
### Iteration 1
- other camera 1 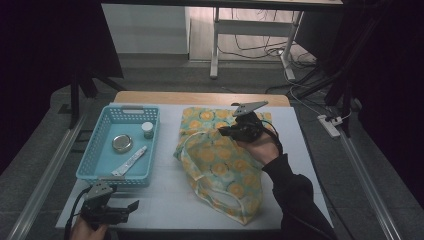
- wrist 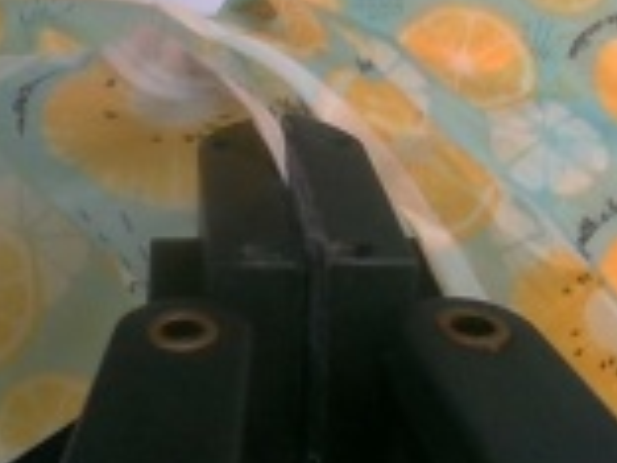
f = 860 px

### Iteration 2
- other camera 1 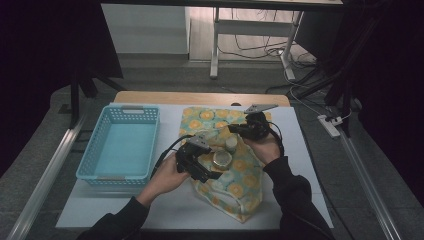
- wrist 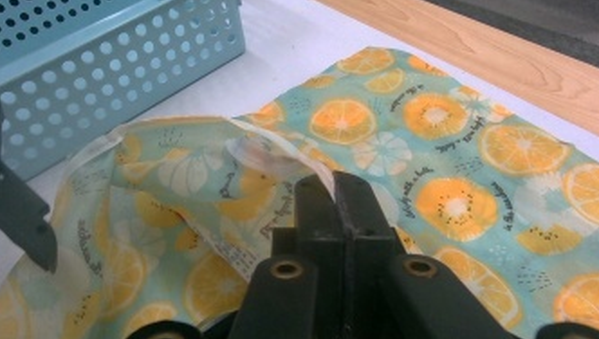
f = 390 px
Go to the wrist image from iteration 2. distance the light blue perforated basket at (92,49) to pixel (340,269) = 278 millimetres
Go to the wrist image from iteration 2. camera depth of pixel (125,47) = 300 millimetres
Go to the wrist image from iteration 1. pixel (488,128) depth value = 310 millimetres
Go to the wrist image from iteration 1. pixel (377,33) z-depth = 328 millimetres
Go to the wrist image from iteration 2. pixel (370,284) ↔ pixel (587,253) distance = 197 millimetres
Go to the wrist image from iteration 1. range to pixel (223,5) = 323 millimetres
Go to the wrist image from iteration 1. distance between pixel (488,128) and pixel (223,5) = 108 millimetres
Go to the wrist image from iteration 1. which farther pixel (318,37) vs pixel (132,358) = pixel (318,37)
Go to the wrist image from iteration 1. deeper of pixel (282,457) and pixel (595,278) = pixel (595,278)
